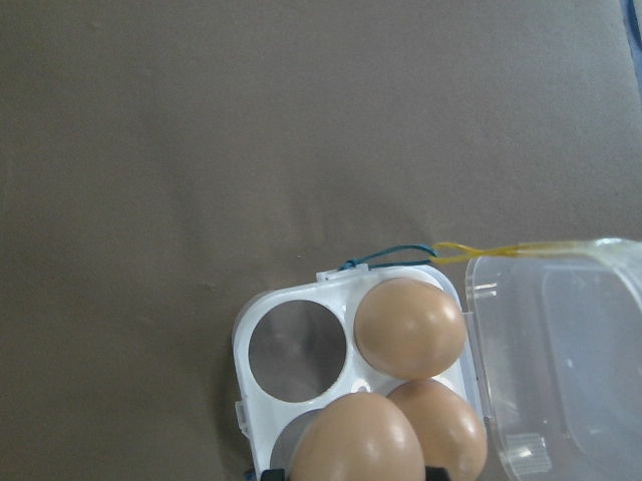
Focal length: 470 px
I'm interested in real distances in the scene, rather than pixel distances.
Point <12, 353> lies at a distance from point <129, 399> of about 2 inches.
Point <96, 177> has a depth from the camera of 8 inches.
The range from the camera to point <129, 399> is 8 inches.
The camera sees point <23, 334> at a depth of 8 inches.
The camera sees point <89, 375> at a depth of 8 inches.
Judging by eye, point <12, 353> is 8 inches from the camera.
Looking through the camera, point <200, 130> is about 9 inches away.
